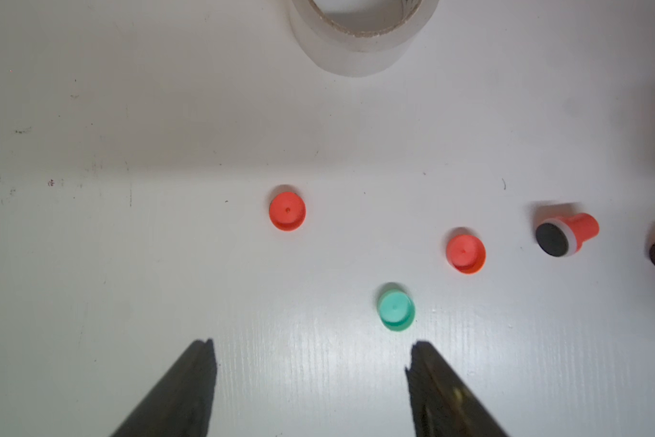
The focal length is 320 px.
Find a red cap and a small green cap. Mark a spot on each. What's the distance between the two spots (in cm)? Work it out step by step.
Red cap: pixel (286, 207), depth ~ 23.3 cm
Small green cap: pixel (395, 305), depth ~ 23.4 cm
Difference across the image ~ 10.4 cm
Depth difference = 23.4 - 23.3 = 0.1 cm
Distance = sqrt(difference across the image**2 + depth difference**2) = sqrt(10.4**2 + 0.1**2) = 10.4 cm
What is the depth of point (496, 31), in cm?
24.3
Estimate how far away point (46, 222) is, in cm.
23.2
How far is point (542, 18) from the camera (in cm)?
24.5
